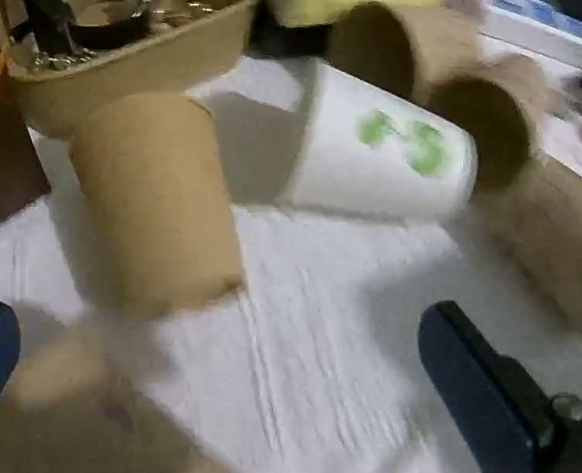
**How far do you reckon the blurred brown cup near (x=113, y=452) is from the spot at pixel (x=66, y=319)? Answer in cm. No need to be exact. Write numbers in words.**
Ten centimetres.

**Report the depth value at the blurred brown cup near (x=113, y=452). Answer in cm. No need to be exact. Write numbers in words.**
Thirteen centimetres.

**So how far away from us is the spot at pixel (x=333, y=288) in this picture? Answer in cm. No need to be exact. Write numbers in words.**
Twenty-four centimetres.

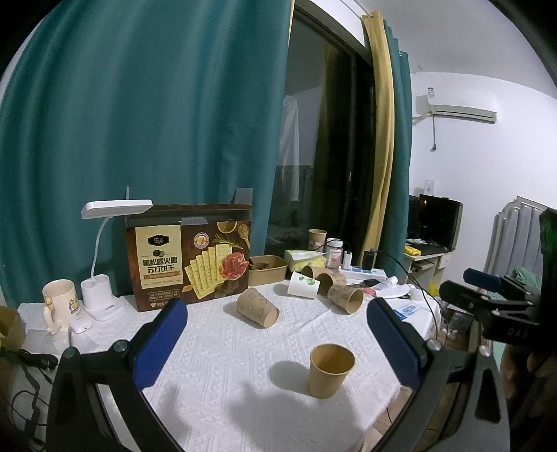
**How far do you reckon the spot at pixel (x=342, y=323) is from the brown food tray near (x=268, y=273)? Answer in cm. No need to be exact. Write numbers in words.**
Twenty-nine centimetres.

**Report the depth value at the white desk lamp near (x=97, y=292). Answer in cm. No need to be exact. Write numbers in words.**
Thirty-eight centimetres.

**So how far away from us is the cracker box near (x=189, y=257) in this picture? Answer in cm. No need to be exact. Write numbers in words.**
Fifty-one centimetres.

